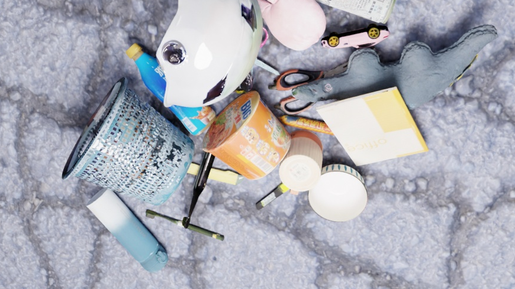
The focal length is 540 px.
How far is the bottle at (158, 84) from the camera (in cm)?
107.6
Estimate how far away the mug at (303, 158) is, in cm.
106.0
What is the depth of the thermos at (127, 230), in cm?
121.3
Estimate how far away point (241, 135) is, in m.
0.987
